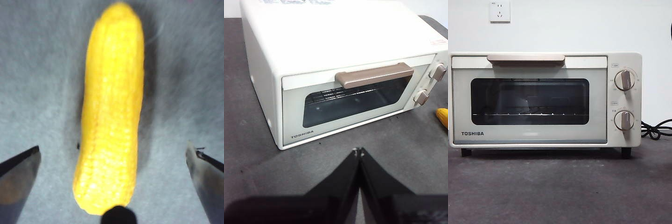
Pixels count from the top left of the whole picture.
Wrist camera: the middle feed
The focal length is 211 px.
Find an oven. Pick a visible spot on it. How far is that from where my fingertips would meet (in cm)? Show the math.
Where the fingertips would meet: pixel (360, 163), depth: about 12.3 cm
Oven: pixel (346, 70), depth: about 30.5 cm
Forward = object depth - fingertip depth = 30.5 - 12.3 = 18.2 cm
Right of the fingertips: about -1.9 cm
Down from the fingertips: about -9.0 cm
Straight-line distance = sqrt(forward^2 + right^2 + down^2) = sqrt(18.2^2 + (-1.9)^2 + (-9.0)^2) = 20.4 cm
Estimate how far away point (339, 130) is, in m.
0.436
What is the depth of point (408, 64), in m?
0.380
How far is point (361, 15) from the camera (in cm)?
41.1
